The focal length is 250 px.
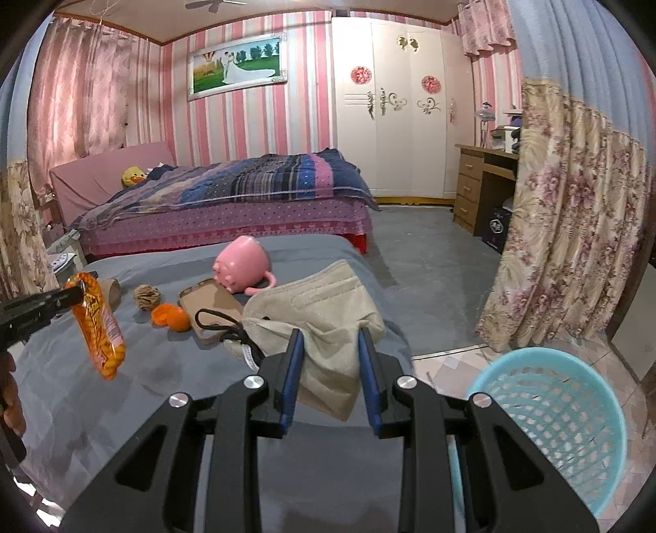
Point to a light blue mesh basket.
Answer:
(554, 418)

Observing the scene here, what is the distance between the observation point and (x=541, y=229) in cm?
51.6

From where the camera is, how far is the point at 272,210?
3.958 ft

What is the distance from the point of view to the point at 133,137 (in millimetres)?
1962

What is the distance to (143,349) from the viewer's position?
0.863ft

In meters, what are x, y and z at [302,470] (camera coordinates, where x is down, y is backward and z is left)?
(0.162, -0.156, 0.021)

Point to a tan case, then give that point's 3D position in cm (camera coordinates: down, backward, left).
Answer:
[211, 306], at (5.4, -34.4, 17.3)

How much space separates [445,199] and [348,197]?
6.339 ft

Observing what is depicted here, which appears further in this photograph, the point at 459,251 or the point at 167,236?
the point at 459,251

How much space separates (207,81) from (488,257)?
361.4cm

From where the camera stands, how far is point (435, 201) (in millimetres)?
2592

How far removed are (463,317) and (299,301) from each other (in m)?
1.10

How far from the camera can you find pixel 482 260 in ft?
4.86

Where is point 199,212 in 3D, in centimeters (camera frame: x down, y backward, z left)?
(-30.2, -119.0, 68.5)

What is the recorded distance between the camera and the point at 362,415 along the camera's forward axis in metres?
0.20

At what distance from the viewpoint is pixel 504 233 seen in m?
1.50

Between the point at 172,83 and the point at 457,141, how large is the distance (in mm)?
3689

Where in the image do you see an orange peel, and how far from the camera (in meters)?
(170, 316), 0.288 meters

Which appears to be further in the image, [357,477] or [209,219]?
[209,219]

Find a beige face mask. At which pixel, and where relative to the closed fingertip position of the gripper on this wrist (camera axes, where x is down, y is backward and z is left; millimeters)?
(324, 304), offset (-17, -15, 3)
